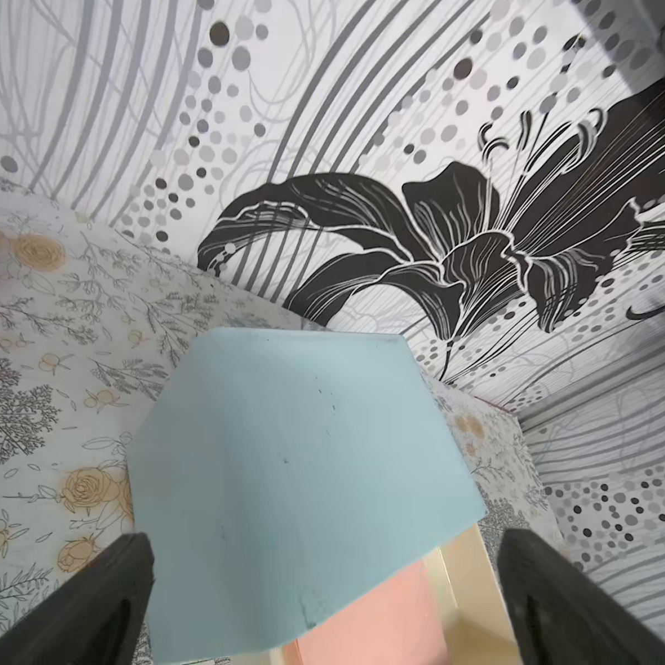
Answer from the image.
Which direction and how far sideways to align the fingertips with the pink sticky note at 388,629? Right: 39mm.
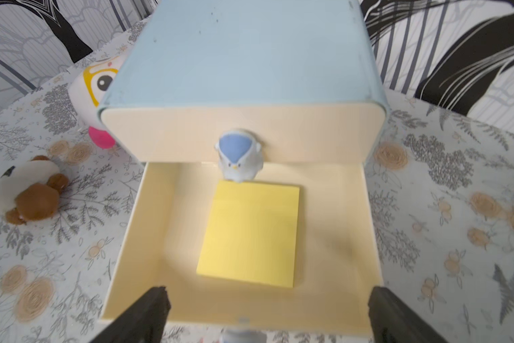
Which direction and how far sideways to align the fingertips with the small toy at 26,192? Left: 296mm.
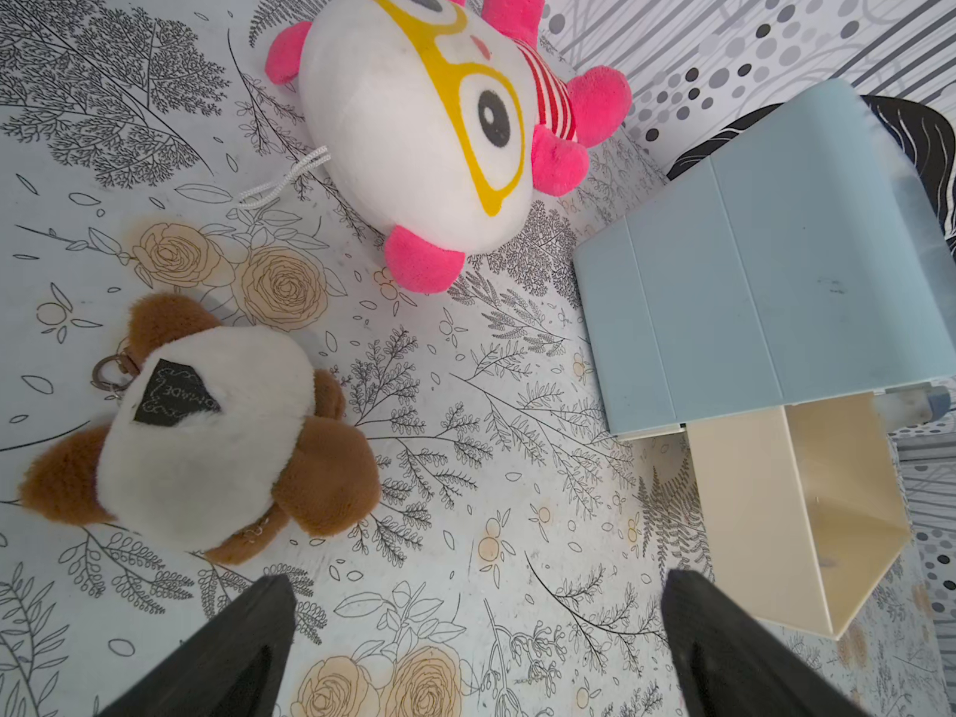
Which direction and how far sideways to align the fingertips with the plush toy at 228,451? Left: 77mm.
